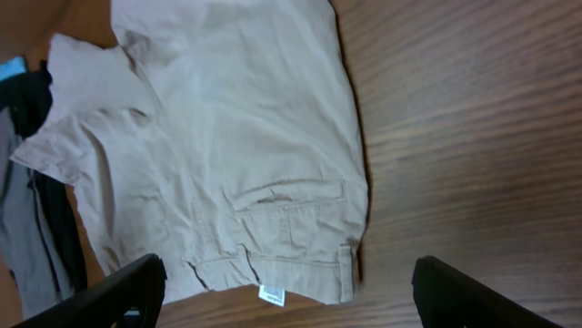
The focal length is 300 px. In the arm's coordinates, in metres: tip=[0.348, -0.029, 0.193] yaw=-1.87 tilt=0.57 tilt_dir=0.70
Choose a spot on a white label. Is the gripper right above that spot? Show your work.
White label: at (271, 294)
Going straight down, the gripper lands at: (394, 174)
Gap right in the picture ≈ -0.136 m
Gap up in the picture ≈ -0.162 m
Picture right, in the arm's axes = (cos(yaw), sin(yaw)) = (cos(-1.87), sin(-1.87)) = (-0.295, -0.956)
Picture up, in the arm's axes = (-sin(yaw), cos(yaw)) = (0.956, -0.295)
Move = gap right · picture right + gap up · picture up = -0.136 · (-0.295, -0.956) + (-0.162) · (0.956, -0.295) = (-0.115, 0.178) m
New position = tip + move = (0.348, -0.029) + (-0.115, 0.178) = (0.233, 0.149) m
Distance to move = √((-0.115)² + 0.178²) = 0.212 m
Lined up (within 0.02 m)? 0.212 ≥ 0.02, so no
